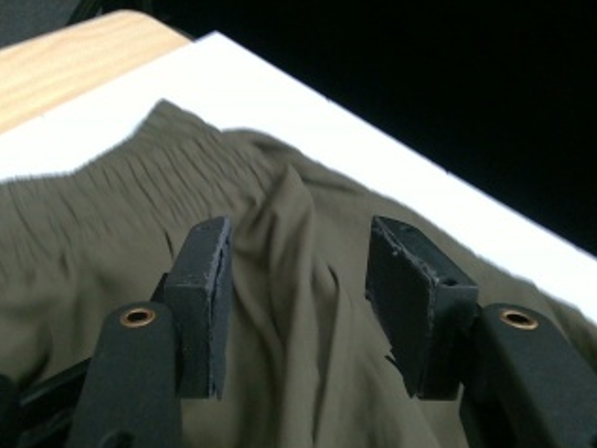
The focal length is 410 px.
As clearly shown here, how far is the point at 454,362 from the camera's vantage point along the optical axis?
0.252 ft

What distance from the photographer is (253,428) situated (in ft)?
0.573

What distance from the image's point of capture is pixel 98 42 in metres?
0.347

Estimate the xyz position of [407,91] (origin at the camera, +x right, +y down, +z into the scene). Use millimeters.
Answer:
(226, -278, 874)

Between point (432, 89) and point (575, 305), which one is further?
point (432, 89)

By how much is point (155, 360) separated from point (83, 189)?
0.184m

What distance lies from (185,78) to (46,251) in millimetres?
193

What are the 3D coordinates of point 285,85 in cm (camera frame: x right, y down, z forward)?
(-1.2, -12.4, 36.5)

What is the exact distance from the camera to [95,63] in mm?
329

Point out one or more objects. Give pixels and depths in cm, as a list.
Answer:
- gathered elastic waistband [81, 198]: 20.5 cm
- garment [151, 232]: 20.7 cm

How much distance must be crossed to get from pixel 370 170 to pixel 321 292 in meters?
0.152

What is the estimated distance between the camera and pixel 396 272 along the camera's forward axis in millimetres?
87

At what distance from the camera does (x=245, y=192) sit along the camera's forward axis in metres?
0.240

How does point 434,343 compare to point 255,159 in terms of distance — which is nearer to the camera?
point 434,343

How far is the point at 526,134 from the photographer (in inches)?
31.49

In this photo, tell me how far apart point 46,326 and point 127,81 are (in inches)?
7.82

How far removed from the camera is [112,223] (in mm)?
202

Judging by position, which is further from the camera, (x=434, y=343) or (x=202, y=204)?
(x=202, y=204)
